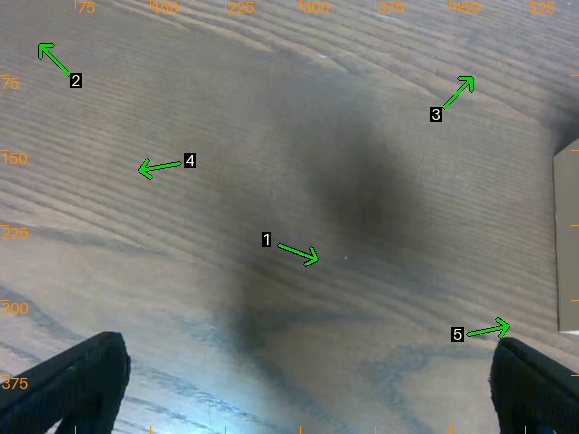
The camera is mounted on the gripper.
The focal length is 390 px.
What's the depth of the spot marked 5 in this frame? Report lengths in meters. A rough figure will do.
0.25m
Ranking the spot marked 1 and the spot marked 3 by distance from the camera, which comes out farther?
The spot marked 3
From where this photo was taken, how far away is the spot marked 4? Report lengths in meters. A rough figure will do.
0.28m
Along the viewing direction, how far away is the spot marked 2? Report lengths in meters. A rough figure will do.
0.31m
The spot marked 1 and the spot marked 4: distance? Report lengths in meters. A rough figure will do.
0.14m
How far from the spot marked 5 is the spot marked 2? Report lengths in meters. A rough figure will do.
0.40m
